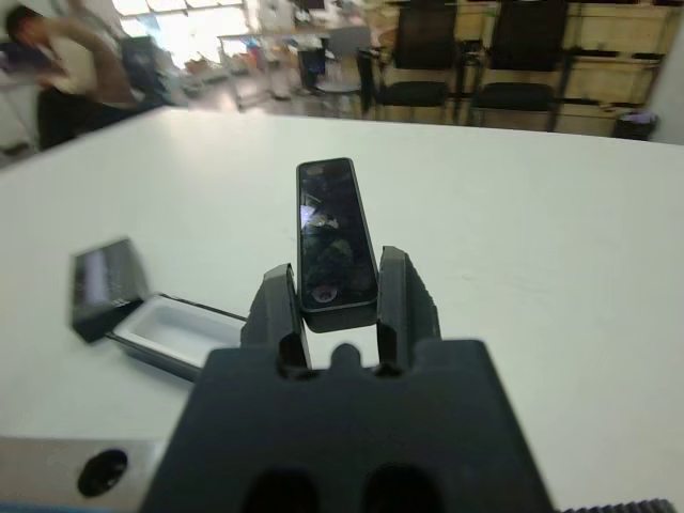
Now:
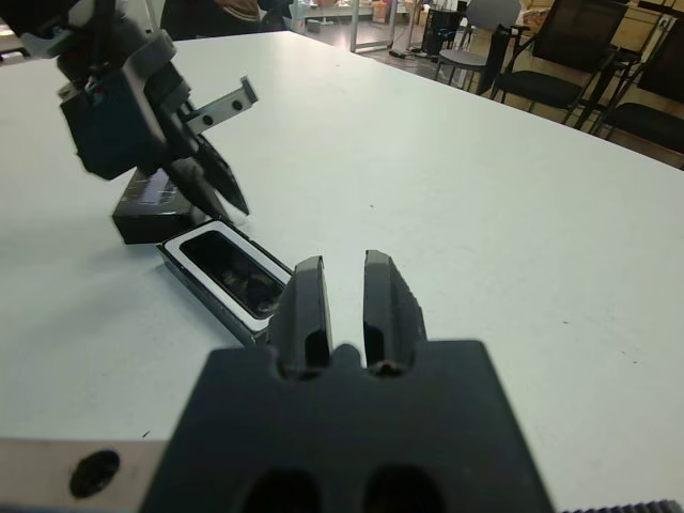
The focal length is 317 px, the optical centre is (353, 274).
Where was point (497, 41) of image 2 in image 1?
[362, 64]
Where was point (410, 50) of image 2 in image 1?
[293, 91]
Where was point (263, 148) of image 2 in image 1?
[179, 221]
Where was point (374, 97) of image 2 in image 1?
[267, 147]
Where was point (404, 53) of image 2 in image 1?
[288, 96]
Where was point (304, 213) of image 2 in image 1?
[235, 265]
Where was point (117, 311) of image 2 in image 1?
[90, 407]
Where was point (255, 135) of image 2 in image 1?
[168, 212]
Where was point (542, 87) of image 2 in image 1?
[414, 92]
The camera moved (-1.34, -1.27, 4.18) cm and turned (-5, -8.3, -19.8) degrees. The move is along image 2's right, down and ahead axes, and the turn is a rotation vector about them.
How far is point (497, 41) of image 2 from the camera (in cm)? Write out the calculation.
In image 1: (362, 64)
Lens distortion: small
Corrected for the turn = (362, 64) rotated by (5, 8.3, 19.8) degrees = (493, 40)
Parallax in x = 493 − 497 = -4 px, too small to triangulate
Estimated depth ≈ 228.3 cm
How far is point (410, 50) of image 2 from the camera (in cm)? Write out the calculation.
In image 1: (293, 91)
Lens distortion: small
Corrected for the turn = (293, 91) rotated by (5, 8.3, 19.8) degrees = (410, 51)
Parallax in y = 51 − 50 = 1 px, too small to triangulate
Estimated depth ≈ 377.5 cm
